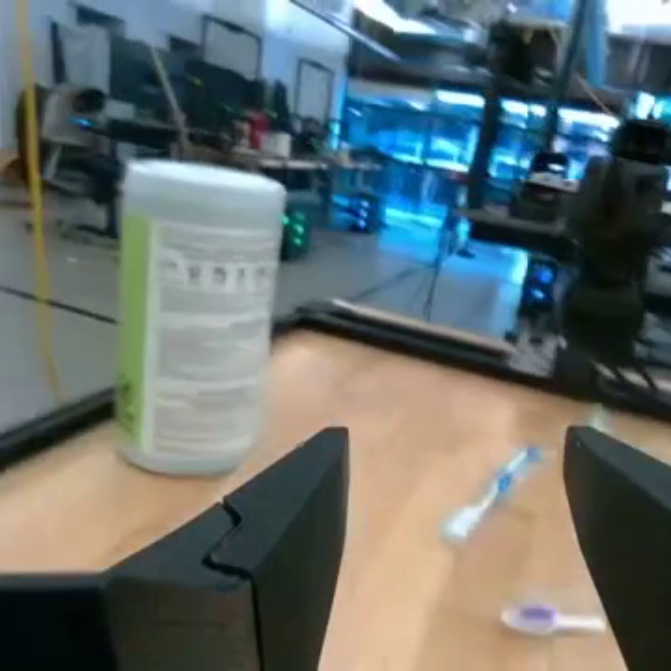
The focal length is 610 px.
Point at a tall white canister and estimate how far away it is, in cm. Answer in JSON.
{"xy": [200, 222], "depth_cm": 38.0}
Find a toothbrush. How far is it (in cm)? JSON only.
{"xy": [461, 522], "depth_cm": 43.6}
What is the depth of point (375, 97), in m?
5.427
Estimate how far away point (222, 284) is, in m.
0.396
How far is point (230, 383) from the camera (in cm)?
42.6
